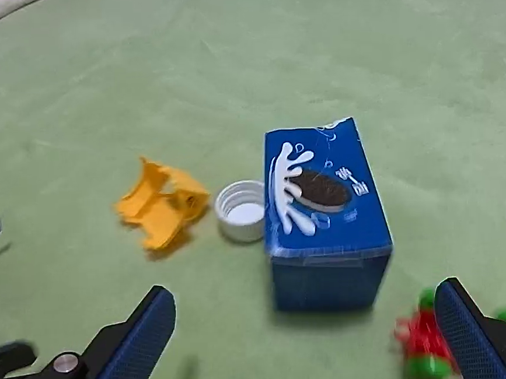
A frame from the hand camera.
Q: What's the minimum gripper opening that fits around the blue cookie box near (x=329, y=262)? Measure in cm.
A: 4.8 cm.
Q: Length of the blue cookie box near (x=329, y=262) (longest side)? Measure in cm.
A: 9.1 cm.
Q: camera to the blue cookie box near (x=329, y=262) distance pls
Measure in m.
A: 0.135 m.
